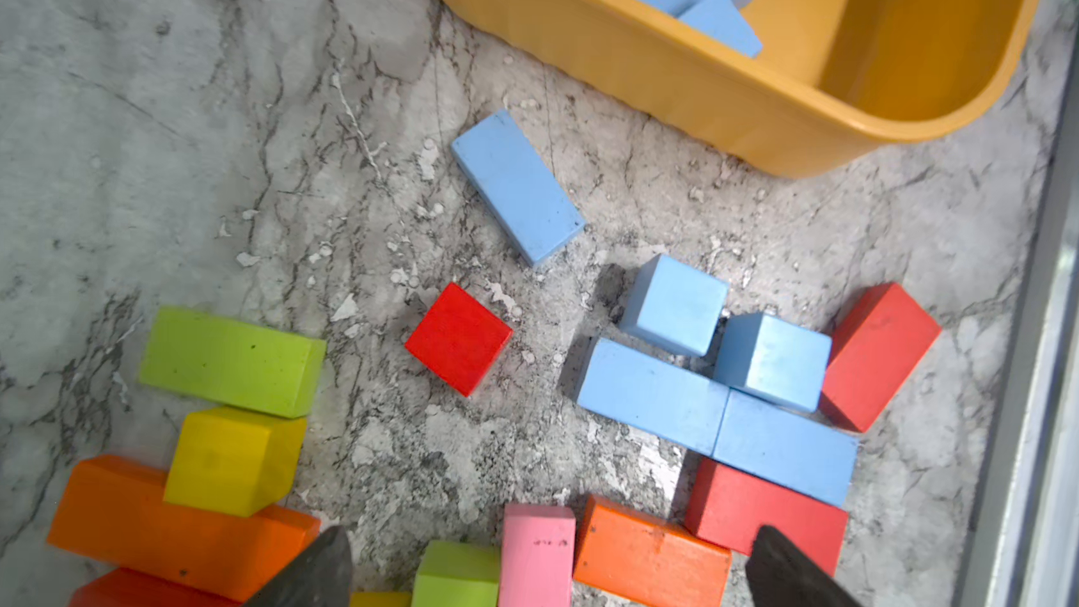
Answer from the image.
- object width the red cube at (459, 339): 3 centimeters
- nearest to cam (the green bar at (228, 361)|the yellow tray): the green bar
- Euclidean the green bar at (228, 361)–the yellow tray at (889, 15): 32 centimeters
